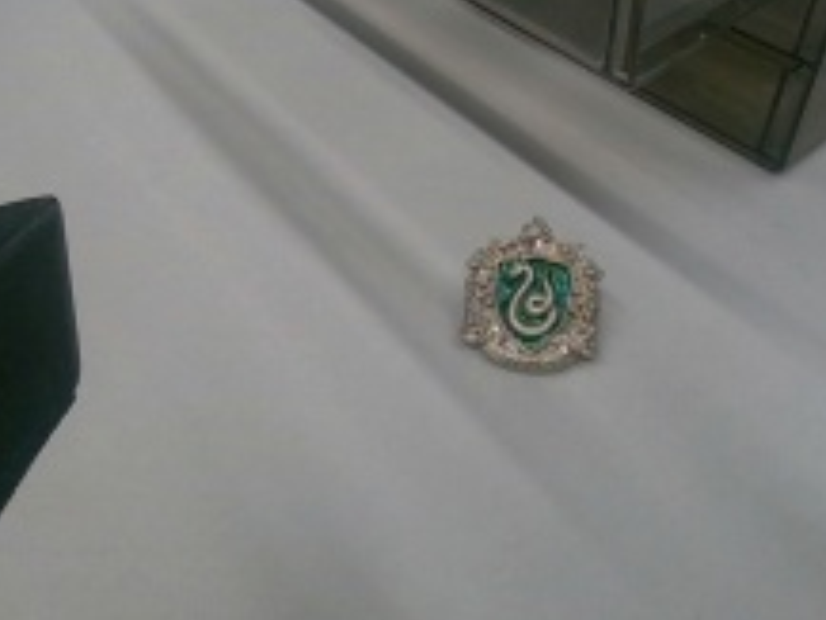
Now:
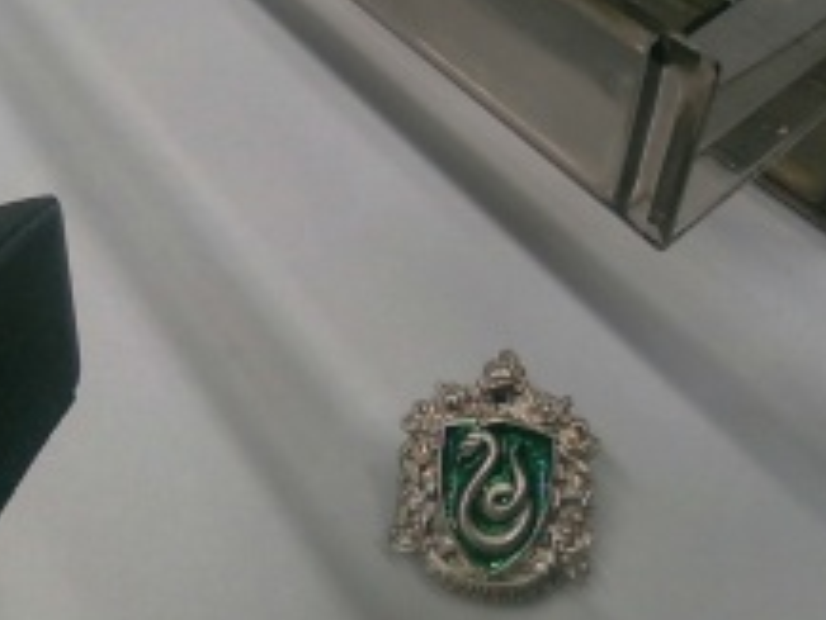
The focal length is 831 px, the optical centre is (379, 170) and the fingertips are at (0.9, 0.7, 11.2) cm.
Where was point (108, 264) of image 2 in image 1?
[247, 188]
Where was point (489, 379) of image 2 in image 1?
[526, 234]
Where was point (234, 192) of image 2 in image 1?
[335, 144]
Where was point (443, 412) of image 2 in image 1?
[496, 254]
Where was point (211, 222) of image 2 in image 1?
[319, 162]
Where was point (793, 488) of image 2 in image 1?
[739, 312]
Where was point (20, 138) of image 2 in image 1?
[175, 111]
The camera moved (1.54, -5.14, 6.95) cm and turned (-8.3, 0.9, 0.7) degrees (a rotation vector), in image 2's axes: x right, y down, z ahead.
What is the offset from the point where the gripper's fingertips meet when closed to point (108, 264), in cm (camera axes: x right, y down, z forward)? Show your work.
Same point in image 1: (247, 188)
Lens distortion: small
Corrected for the turn = (247, 188) rotated by (8.3, -0.9, -0.7) degrees = (232, 69)
Disparity in y = 69 - 264 = -195 px
Pixels from centre = 69 - 170 = -101 px
Depth = (focal length × move down - pixels from centre × move ahead) / disparity = (831 × (-5.14) - (-101) × 6.95) / (-195) = (-4271.34 - (-701.95)) / (-195) = -3569.39 / (-195) = 18.3 cm
Right of the camera = (x - centre x) × depth / focal length = (108 - 379) × 18.3 / 831 = -6.0 cm
Down from the camera = (y - centre y) × depth / focal length = (264 - 170) × 18.3 / 831 = 2.1 cm
From the fingertips = (right, down, depth) - fingertips = (-6.0, 2.1, 18.3) - (0.9, 0.7, 11.2) = (-6.9, 1.4, 7.1) cm
Between the fingers? no
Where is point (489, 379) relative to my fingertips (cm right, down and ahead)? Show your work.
Same point in image 1: (526, 234)
Lens distortion: small
Corrected for the turn = (526, 234) rotated by (8.3, -0.9, -0.7) degrees = (513, 112)
Disparity in y = 112 - 379 = -267 px
Pixels from centre = 112 - 170 = -58 px
Depth = (focal length × move down - pixels from centre × move ahead) / disparity = (831 × (-5.14) - (-58) × 6.95) / (-267) = (-4271.34 - (-403.1)) / (-267) = -3868.24 / (-267) = 14.5 cm
Right of the camera = (x - centre x) × depth / focal length = (489 - 379) × 14.5 / 831 = 1.9 cm
Down from the camera = (y - centre y) × depth / focal length = (379 - 170) × 14.5 / 831 = 3.6 cm
From the fingertips = (right, down, depth) - fingertips = (1.9, 3.6, 14.5) - (0.9, 0.7, 11.2) = (1.0, 2.9, 3.3) cm
Between the fingers? no
